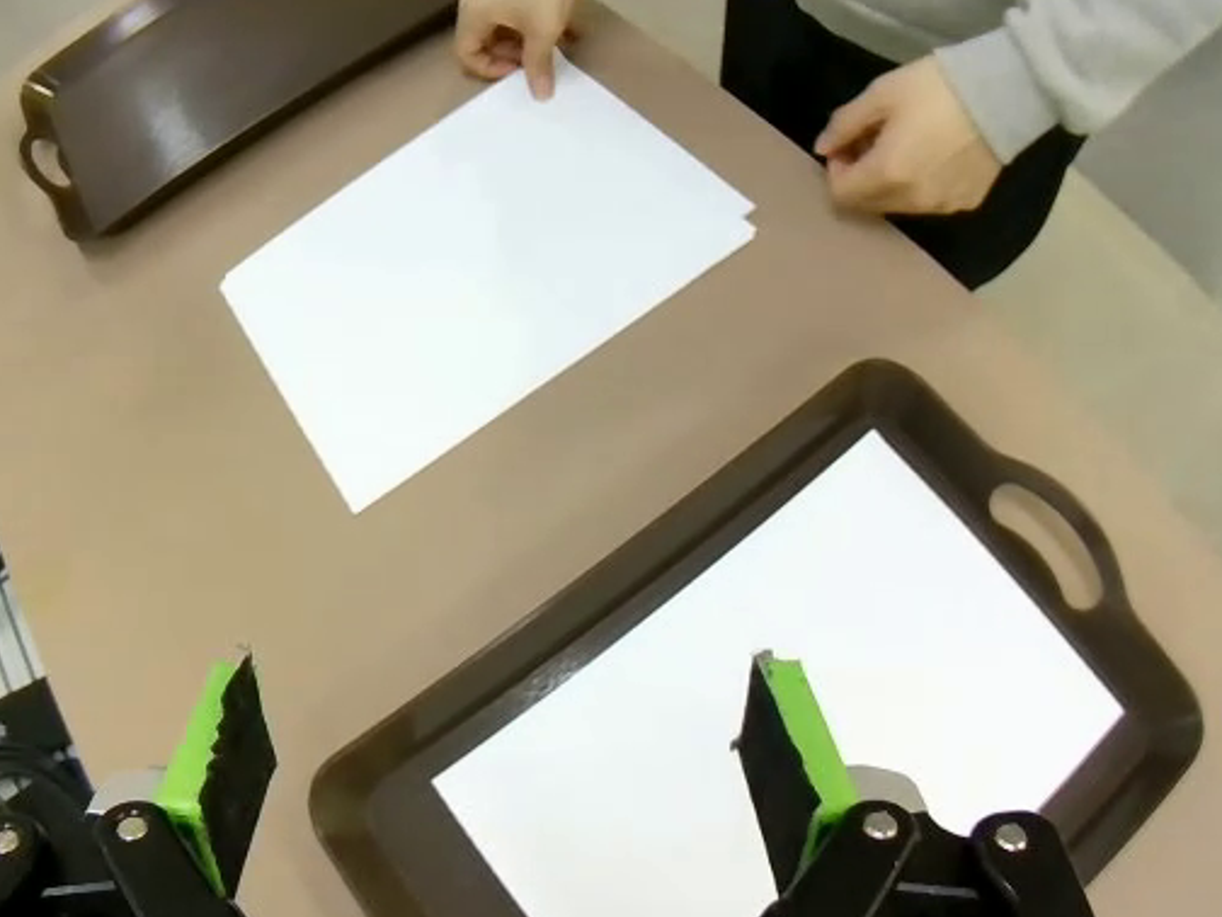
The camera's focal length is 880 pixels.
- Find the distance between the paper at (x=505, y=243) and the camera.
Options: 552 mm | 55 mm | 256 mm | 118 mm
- 552 mm
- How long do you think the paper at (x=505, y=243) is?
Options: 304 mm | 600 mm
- 304 mm
